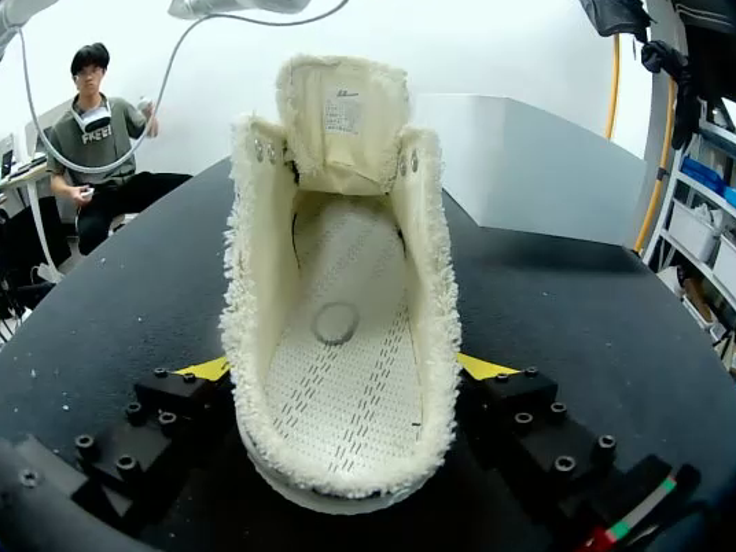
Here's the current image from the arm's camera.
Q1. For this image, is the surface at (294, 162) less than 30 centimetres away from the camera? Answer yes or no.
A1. Yes.

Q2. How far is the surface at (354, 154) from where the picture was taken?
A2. 16.0 centimetres.

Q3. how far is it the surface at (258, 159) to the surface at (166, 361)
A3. 10.6 centimetres.

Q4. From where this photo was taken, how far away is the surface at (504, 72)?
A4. 110.9 centimetres.

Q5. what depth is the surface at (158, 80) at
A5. 103.3 centimetres.

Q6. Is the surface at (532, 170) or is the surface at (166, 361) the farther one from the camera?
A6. The surface at (532, 170).

